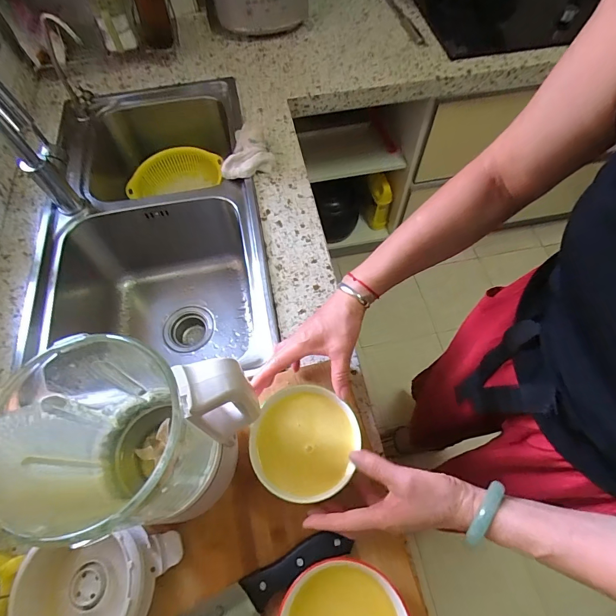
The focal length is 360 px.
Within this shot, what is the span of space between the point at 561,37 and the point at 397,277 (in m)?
0.97

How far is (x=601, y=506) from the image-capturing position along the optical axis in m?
0.39

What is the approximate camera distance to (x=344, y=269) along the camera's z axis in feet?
5.22

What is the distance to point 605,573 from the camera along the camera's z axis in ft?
0.91

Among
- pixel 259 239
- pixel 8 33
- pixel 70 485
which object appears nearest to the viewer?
pixel 70 485

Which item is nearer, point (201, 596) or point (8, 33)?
point (201, 596)

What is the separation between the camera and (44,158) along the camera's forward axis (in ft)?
2.02

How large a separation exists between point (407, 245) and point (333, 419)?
222 millimetres

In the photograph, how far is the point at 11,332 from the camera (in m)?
0.57

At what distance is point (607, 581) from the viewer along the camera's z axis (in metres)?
0.28

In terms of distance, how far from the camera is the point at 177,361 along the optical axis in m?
0.76

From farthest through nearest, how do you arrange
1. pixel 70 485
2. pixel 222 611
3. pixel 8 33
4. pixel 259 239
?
pixel 8 33, pixel 259 239, pixel 222 611, pixel 70 485

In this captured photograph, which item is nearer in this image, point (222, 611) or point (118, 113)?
point (222, 611)

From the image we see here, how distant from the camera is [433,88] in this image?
0.88 m

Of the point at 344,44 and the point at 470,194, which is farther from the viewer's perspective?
the point at 344,44

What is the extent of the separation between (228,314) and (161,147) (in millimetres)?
483

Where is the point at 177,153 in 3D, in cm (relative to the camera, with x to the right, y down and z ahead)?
(-32.3, -38.3, 89.7)

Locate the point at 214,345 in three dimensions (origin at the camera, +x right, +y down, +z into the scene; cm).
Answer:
(-20.0, 8.1, 77.9)

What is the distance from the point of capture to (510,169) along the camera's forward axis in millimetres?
361

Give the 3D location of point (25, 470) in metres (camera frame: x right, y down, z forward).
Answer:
(-0.228, 0.131, 0.292)

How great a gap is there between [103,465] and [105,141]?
2.522ft

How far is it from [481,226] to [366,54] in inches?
29.58

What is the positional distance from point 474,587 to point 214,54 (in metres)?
1.62
